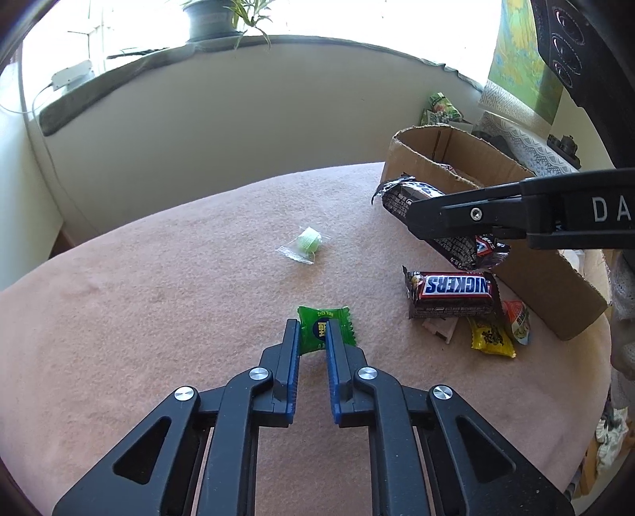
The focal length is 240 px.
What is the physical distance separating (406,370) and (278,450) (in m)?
0.083

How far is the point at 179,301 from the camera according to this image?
14.6cm

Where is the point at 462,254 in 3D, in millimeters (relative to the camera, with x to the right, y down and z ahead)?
(69, -4, 97)

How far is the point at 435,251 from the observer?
18.6 cm

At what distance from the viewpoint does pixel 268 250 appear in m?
0.179

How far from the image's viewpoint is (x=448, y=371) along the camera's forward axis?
12.1cm

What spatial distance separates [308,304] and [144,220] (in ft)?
0.603

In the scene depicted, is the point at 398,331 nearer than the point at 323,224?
Yes

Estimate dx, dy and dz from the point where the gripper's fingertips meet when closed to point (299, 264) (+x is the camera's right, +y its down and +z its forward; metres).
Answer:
(-0.009, -0.034, 0.041)

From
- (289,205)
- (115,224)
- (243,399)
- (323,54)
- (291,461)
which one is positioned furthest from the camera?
(115,224)

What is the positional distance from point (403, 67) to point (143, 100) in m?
0.717

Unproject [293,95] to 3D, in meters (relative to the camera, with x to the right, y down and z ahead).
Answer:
(-0.049, -0.418, 0.506)

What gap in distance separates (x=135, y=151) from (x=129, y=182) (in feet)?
0.268

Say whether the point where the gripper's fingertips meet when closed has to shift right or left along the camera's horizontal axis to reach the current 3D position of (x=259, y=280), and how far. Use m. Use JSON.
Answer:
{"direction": "left", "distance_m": 0.036}

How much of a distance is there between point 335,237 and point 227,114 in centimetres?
48.2

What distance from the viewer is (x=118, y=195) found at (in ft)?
1.497

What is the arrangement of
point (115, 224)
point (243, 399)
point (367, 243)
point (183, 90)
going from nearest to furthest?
1. point (243, 399)
2. point (367, 243)
3. point (183, 90)
4. point (115, 224)

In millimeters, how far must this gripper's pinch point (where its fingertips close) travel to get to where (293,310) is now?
22

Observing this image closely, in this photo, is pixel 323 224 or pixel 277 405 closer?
pixel 277 405

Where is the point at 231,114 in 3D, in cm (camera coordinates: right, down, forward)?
(-19.3, -34.9, 47.5)

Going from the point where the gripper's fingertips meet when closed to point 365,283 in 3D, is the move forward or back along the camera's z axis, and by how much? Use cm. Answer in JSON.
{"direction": "forward", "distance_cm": 3.3}

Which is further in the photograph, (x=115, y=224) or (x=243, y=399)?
(x=115, y=224)

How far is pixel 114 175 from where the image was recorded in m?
0.416

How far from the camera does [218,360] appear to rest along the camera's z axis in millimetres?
123

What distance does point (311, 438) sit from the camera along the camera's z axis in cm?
9.9

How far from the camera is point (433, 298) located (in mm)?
134

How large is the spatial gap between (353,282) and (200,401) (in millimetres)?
122
